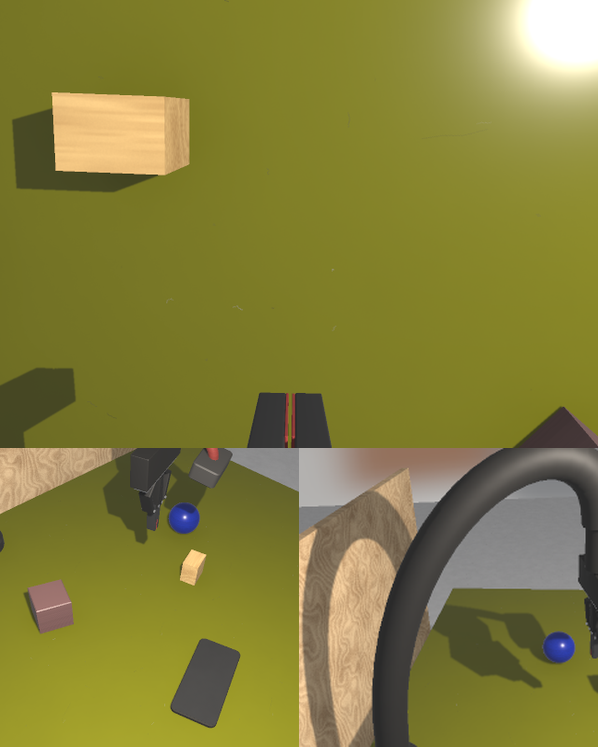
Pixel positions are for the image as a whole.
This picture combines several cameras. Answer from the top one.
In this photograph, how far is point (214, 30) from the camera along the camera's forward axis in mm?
256

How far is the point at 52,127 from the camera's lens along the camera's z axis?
266 millimetres

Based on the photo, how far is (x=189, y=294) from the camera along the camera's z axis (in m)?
0.281

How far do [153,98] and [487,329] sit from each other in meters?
0.193

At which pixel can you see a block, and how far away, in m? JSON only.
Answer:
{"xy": [119, 133], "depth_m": 0.221}

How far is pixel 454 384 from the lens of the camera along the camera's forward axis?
11.35 inches

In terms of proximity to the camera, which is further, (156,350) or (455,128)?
(156,350)

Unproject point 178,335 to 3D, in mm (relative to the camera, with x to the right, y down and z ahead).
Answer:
(-61, 57, 286)

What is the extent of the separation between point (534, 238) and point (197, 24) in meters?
0.189

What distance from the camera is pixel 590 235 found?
0.271 metres

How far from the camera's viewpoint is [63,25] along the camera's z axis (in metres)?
0.257

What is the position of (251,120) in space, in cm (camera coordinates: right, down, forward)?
(-2.2, -4.9, 26.4)

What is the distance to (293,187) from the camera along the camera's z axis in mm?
269

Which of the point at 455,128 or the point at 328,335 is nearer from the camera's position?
the point at 455,128

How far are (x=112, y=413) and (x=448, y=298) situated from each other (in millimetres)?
185

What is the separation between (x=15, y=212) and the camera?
0.901 ft

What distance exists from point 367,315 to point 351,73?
4.68 inches
